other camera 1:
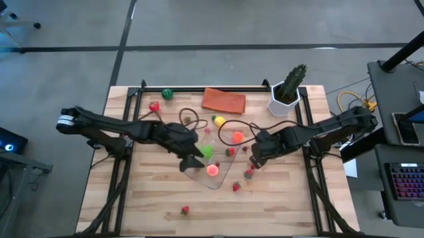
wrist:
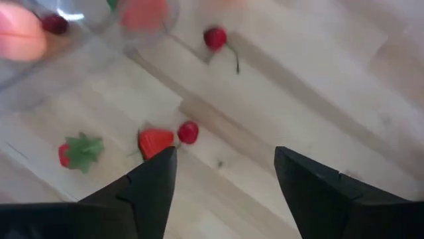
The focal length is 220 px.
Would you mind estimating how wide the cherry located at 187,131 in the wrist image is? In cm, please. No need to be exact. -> 2 cm
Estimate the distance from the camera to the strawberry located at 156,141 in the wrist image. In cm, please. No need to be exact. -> 22 cm
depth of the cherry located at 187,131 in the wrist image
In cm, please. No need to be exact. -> 22 cm
